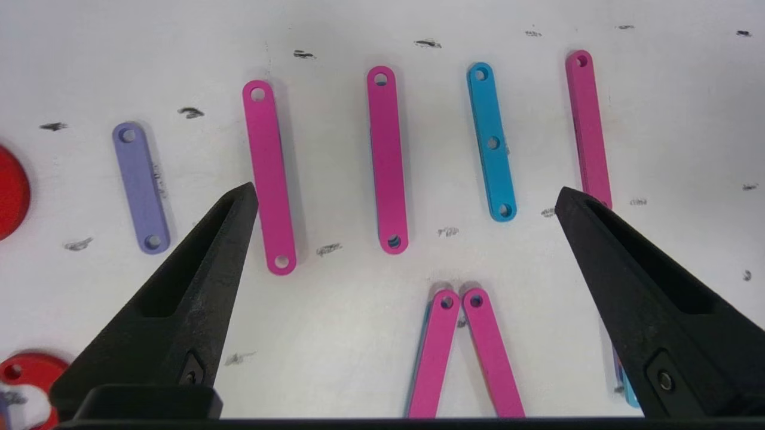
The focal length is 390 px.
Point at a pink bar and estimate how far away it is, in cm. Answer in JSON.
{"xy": [259, 109], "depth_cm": 25.5}
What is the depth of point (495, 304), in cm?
29.6
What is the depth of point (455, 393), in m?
0.294
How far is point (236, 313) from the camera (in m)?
0.270
